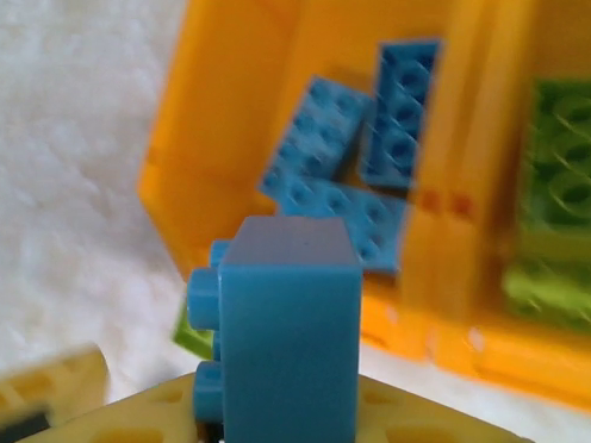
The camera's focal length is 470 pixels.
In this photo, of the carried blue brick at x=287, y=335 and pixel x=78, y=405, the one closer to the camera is the carried blue brick at x=287, y=335.
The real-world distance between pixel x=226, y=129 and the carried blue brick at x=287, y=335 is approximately 17.1 cm.
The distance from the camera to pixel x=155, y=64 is 30.4 cm.
